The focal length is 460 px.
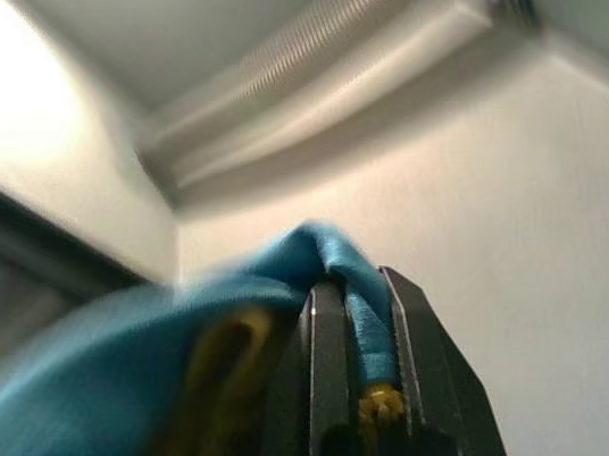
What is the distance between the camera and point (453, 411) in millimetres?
67

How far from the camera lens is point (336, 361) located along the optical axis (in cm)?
7.4

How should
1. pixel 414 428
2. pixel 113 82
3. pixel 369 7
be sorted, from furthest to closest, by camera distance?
pixel 113 82, pixel 369 7, pixel 414 428

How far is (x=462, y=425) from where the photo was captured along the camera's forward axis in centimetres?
6.5

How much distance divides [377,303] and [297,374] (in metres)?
0.021

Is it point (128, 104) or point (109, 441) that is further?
point (128, 104)

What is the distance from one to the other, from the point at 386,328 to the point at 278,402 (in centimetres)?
2.4

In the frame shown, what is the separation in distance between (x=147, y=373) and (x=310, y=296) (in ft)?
0.109

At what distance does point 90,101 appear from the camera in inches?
31.42

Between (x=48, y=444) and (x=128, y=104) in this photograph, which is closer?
(x=48, y=444)

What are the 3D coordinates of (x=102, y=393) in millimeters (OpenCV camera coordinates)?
(-35, 29, 81)

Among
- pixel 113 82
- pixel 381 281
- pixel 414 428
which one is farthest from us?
pixel 113 82

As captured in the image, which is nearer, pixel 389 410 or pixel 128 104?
pixel 389 410

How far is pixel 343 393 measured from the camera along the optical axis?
7.0cm

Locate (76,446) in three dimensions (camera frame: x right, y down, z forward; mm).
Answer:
(-38, 36, 77)

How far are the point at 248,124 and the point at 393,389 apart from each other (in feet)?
2.493

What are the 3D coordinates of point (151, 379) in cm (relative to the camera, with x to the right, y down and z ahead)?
(-2.8, 2.8, 8.6)

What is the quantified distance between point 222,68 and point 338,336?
0.845 m

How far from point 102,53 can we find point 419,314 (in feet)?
3.003

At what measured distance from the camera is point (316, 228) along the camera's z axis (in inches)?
4.24

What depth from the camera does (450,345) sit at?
0.255ft

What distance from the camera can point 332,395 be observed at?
7.0 centimetres

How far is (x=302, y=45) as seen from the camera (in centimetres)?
71.5
